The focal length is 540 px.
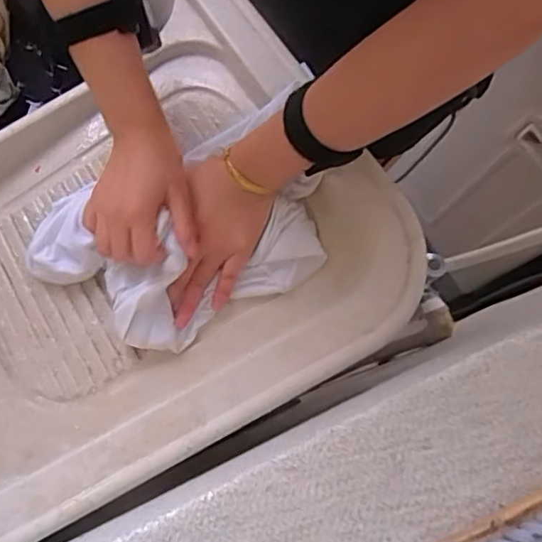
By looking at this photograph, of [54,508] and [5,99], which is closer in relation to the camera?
[54,508]

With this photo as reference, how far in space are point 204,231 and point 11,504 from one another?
269mm

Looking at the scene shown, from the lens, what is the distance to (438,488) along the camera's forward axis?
0.978 ft

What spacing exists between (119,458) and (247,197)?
0.239 metres

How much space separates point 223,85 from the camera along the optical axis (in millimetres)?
551

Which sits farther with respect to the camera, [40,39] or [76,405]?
[40,39]

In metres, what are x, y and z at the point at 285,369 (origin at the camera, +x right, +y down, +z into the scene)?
(0.006, 0.076, 0.439)

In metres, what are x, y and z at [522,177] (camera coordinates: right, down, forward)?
(0.353, -0.140, 0.948)

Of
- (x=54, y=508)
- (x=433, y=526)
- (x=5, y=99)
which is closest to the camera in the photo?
(x=433, y=526)

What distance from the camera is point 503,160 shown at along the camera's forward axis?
0.964m

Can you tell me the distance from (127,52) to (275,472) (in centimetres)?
33.2

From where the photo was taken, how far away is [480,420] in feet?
1.032

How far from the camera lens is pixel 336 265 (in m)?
0.499

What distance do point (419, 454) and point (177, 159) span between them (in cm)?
28.6

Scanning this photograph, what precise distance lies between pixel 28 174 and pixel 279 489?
1.400 ft

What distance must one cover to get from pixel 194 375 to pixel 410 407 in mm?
239

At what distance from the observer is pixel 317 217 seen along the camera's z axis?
20.14 inches

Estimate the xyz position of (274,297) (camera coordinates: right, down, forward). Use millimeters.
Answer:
(-3, 23, 508)

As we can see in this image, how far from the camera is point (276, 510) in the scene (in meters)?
0.278

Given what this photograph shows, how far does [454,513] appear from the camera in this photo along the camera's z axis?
0.966 ft

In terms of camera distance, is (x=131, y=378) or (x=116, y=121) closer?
(x=116, y=121)

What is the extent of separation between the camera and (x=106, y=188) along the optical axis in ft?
1.491

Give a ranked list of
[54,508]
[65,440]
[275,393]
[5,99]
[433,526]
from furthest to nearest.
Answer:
1. [5,99]
2. [65,440]
3. [275,393]
4. [54,508]
5. [433,526]
